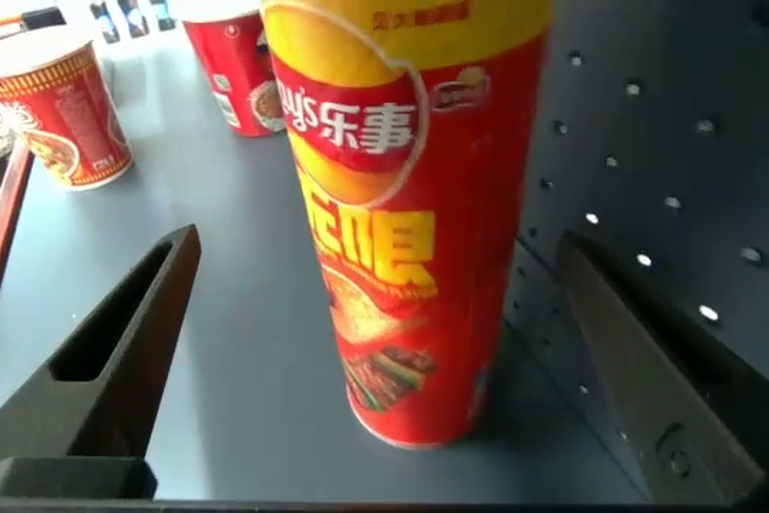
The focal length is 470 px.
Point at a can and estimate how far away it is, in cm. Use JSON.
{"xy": [32, 70], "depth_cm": 31.1}
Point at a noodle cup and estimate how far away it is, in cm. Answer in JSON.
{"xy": [222, 23], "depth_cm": 33.2}
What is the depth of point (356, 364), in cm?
17.8
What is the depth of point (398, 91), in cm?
9.2
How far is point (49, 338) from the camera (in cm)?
28.3
